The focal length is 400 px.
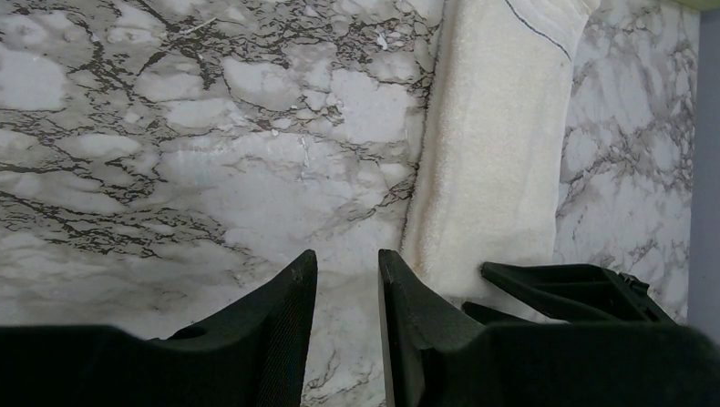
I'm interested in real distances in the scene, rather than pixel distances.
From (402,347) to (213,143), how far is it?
0.144 m

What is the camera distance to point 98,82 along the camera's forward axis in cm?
15.7

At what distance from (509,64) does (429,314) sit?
0.835 ft

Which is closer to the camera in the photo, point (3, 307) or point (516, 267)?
point (3, 307)

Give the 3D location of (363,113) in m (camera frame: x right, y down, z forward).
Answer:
(0.002, -0.053, 0.233)

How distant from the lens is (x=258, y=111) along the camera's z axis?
0.196 m

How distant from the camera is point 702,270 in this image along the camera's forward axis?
643 millimetres

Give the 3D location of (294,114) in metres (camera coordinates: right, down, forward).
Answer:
(-0.034, -0.047, 0.207)

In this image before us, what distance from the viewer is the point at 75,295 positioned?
155 mm

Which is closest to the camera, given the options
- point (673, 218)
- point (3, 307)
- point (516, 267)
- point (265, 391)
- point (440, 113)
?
point (265, 391)

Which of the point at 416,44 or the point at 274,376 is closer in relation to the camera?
the point at 274,376

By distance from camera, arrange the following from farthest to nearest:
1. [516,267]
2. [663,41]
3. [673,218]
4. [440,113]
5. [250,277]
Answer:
1. [673,218]
2. [663,41]
3. [516,267]
4. [440,113]
5. [250,277]

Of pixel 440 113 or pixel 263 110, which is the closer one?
pixel 263 110

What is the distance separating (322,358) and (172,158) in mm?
133

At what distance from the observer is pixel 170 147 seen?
0.173m

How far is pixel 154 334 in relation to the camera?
0.172 meters

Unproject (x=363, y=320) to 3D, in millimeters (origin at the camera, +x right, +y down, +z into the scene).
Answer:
(2, 72, 240)

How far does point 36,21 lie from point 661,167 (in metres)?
0.660

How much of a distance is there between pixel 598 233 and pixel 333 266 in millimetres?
343

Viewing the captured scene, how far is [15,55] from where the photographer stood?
0.142m

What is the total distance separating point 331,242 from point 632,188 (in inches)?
17.30

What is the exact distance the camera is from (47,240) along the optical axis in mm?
150

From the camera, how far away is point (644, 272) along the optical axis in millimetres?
517
